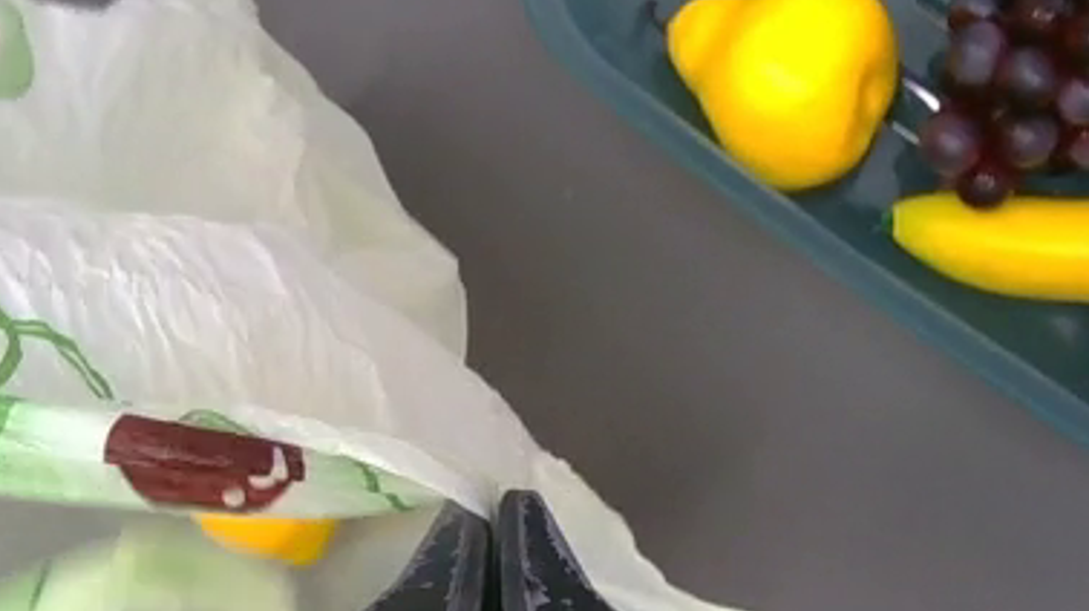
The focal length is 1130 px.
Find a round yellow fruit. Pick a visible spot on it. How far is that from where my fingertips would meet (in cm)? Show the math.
Where the fingertips would meet: pixel (498, 519), depth ≈ 14.9 cm
Round yellow fruit: pixel (790, 64), depth ≈ 37.7 cm
Forward = object depth - fingertip depth = 37.7 - 14.9 = 22.8 cm
Right of the fingertips ≈ 9.2 cm
Down from the fingertips ≈ -12.2 cm
Straight-line distance = sqrt(forward^2 + right^2 + down^2) = sqrt(22.8^2 + 9.2^2 + (-12.2)^2) = 27.4 cm
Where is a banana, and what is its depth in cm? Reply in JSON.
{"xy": [1032, 249], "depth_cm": 38.5}
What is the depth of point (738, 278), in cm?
42.9
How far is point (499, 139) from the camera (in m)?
0.453
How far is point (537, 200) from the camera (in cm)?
44.6
